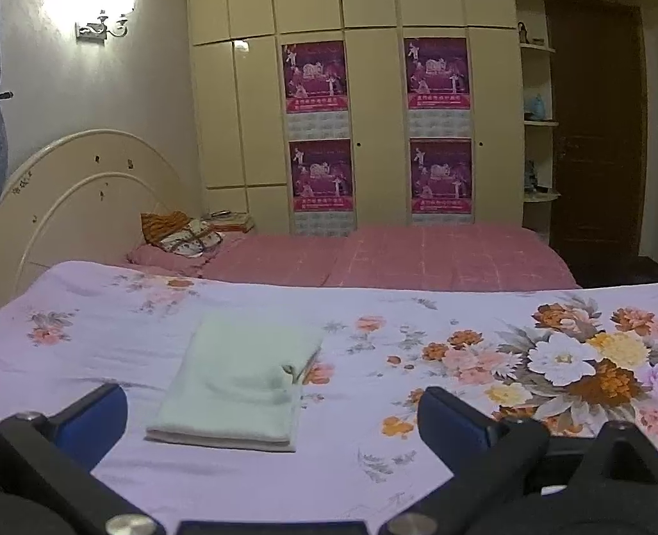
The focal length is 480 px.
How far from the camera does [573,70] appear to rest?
2.963 m

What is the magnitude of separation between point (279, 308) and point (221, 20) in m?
2.529

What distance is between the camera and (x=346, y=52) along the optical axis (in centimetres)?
272.5

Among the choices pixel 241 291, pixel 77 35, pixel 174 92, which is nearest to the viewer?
pixel 241 291

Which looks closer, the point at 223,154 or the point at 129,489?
the point at 129,489

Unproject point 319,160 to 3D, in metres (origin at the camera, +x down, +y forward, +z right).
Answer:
(-0.677, 2.969, -0.054)

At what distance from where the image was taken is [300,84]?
2.822 metres

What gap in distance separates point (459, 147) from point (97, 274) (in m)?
2.405

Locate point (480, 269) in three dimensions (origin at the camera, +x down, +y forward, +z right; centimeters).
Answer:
(0.7, 183.8, 60.6)

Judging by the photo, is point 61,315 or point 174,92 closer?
point 61,315

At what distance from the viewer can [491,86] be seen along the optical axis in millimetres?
2698

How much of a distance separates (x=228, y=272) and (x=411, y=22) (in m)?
1.877

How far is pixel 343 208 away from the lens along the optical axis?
3047mm

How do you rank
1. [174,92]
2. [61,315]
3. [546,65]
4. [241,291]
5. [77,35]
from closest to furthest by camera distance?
[61,315], [241,291], [77,35], [174,92], [546,65]

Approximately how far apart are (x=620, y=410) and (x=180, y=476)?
561 millimetres

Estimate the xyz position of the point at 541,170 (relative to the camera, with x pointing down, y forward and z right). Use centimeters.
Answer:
(-70.8, 322.9, 157.7)

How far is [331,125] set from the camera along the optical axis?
288.7cm

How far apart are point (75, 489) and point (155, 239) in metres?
2.351

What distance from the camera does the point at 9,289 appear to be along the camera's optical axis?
53.05 inches

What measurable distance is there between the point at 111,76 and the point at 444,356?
2.058 meters

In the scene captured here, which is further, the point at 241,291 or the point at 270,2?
the point at 270,2

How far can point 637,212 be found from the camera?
323.8 cm

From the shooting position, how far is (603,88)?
2975 mm
